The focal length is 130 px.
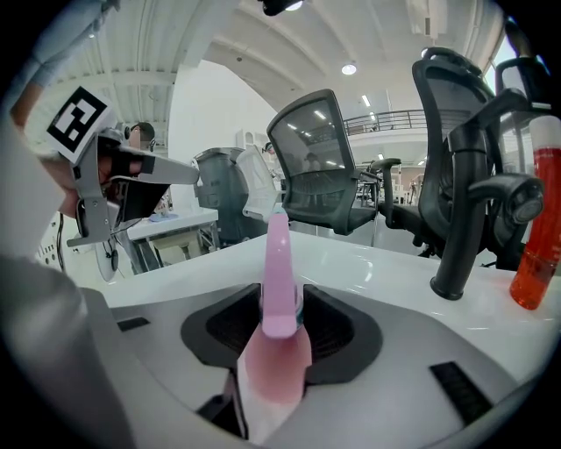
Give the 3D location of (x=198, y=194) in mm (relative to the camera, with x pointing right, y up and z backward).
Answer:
(-884, 285, -1268)

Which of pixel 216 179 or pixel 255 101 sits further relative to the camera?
pixel 255 101

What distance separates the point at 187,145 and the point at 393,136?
5257 millimetres

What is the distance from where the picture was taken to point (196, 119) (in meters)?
1.227

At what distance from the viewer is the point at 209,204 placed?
47.85 inches

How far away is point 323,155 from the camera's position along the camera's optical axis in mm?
551

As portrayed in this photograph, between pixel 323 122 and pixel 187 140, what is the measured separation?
1543 mm

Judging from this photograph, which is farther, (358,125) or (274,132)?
(358,125)

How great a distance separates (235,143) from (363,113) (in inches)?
190.35

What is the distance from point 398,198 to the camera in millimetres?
3827

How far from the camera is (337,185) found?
22.15 inches

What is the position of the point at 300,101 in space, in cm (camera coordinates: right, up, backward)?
(8.0, 50.1, -43.9)

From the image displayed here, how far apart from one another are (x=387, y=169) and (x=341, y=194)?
10.85 inches

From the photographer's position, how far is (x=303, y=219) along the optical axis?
0.693m

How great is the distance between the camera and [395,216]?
507 mm

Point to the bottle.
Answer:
(279,290)

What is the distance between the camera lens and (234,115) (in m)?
2.122

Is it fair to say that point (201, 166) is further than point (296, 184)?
Yes
